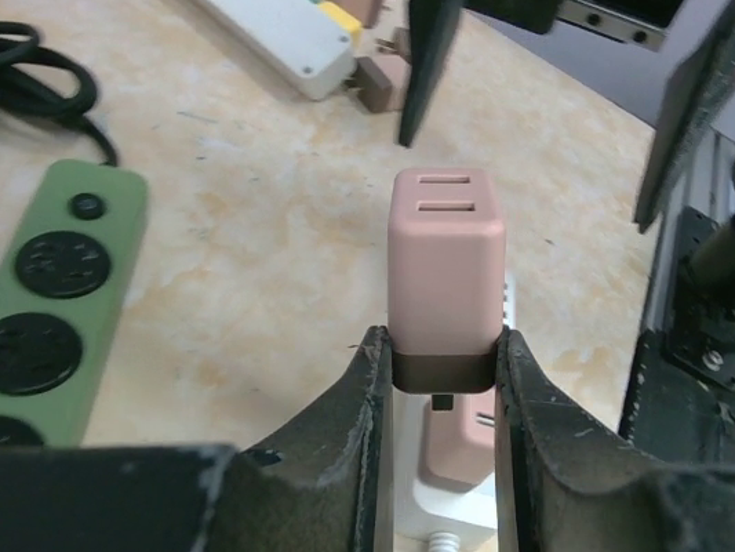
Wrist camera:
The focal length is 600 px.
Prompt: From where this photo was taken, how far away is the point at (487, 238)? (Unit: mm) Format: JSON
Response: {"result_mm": 123}

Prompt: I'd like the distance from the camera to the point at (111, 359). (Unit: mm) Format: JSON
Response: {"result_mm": 287}

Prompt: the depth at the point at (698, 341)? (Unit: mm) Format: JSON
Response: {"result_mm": 401}

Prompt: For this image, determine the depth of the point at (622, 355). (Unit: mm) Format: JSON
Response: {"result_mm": 385}

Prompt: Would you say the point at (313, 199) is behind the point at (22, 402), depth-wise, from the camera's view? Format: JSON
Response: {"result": true}

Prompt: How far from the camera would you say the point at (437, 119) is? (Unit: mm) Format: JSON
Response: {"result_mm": 491}

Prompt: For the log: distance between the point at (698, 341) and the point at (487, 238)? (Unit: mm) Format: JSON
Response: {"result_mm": 355}

